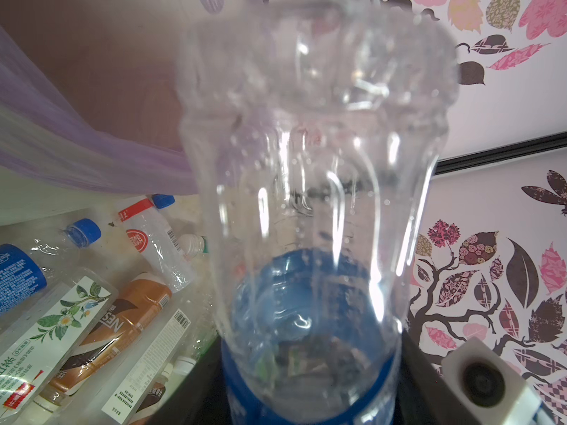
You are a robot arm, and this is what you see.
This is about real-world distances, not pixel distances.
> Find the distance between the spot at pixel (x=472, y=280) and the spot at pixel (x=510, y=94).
0.456m.
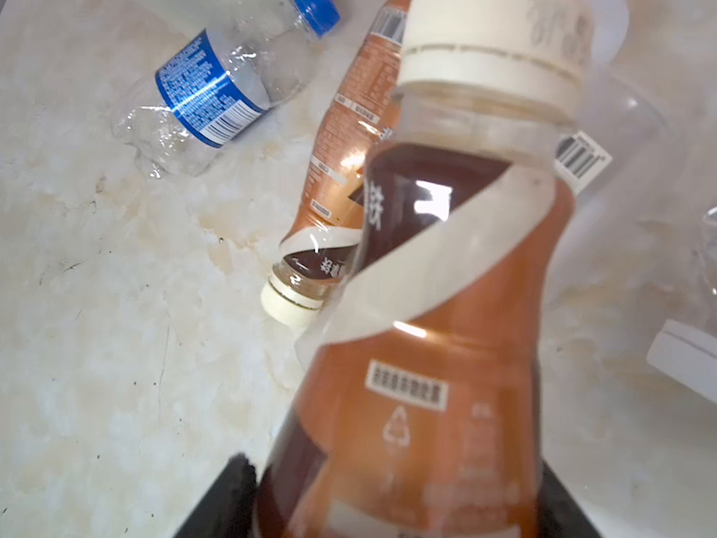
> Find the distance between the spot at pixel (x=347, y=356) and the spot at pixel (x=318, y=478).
0.016m.
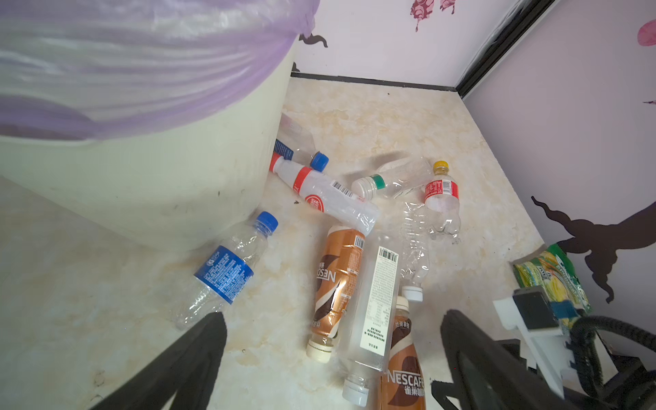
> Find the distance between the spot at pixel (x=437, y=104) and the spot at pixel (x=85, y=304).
0.787m.
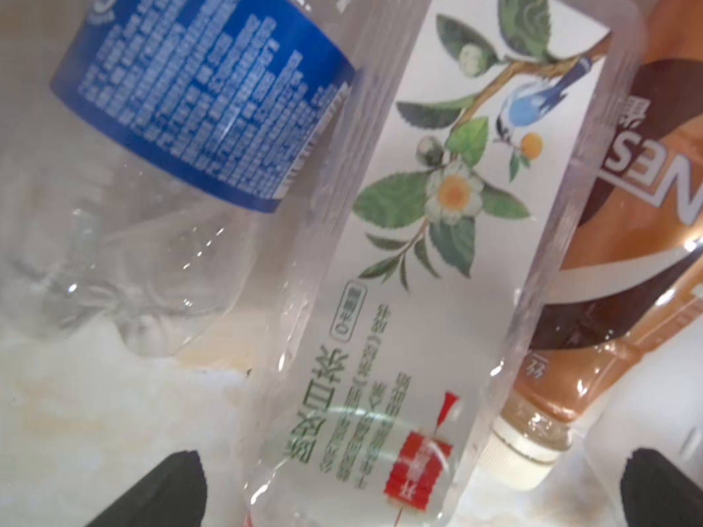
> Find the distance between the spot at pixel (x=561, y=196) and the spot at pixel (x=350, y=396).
0.061m.
